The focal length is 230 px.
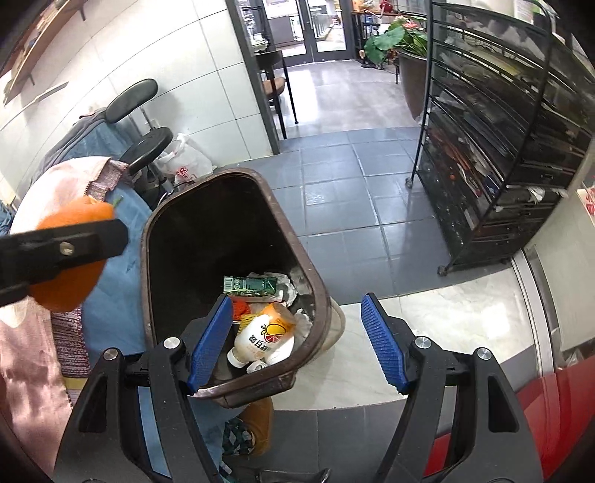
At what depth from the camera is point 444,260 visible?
0.727m

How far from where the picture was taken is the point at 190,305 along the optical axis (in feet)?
1.179

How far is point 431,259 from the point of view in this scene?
742 mm

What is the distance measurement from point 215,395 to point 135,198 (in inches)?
16.36

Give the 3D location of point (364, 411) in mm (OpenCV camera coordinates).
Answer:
(197, 508, 521)

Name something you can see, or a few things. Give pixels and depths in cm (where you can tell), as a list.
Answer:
- green carton (251, 286): 48.2 cm
- white juice bottle (265, 340): 34.7 cm
- black wire rack (501, 148)
- bin (309, 268): 22.9 cm
- black stool (149, 145): 75.6 cm

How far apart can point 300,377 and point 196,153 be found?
1.166 metres

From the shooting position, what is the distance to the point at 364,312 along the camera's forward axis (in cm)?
11.3

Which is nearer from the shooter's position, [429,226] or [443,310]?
[443,310]

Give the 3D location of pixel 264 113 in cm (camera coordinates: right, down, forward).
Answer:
(-17.4, -65.1, 103.5)

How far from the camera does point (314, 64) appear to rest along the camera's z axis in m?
3.006

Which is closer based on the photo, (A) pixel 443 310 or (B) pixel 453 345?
(B) pixel 453 345

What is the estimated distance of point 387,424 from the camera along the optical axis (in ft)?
1.564

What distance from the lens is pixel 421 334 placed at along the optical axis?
61.0 centimetres

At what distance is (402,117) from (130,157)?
6.347 feet

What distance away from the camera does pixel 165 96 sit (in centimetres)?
85.3

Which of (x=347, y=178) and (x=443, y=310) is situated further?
(x=347, y=178)

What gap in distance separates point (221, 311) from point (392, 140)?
1.382m
